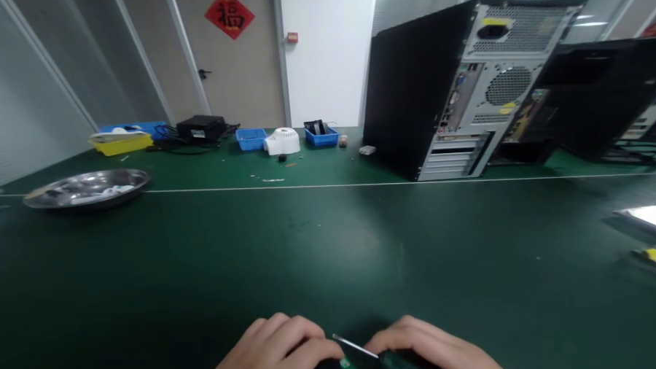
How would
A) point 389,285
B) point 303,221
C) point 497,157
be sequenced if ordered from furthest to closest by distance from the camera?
point 497,157, point 303,221, point 389,285

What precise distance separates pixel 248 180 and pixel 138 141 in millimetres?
498

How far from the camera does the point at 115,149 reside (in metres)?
0.697

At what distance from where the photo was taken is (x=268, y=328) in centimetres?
21.4

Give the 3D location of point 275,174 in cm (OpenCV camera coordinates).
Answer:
(-13.9, -3.5, 59.0)

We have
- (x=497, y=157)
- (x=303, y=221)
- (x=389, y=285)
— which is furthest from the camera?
(x=497, y=157)

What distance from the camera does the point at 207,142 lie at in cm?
79.5

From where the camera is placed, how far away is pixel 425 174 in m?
0.547

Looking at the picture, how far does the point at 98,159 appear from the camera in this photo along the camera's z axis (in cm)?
67.4

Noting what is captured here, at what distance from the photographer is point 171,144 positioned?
0.765 meters

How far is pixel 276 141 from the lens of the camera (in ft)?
2.283

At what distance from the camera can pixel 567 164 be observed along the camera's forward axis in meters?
0.692

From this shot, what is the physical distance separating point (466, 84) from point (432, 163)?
0.209 meters

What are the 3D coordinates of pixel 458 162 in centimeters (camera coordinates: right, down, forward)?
(30.1, -6.9, 54.3)

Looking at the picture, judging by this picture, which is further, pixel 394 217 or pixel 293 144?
pixel 293 144

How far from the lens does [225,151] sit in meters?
0.746

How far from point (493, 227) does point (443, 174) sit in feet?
0.668

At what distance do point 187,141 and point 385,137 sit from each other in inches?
27.30

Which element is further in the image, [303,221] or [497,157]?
[497,157]

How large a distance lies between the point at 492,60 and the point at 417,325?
507mm

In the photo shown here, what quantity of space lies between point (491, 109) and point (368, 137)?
413 mm

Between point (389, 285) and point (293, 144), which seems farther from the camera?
point (293, 144)

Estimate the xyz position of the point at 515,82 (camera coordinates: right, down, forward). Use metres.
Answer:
(0.337, -0.244, 0.421)
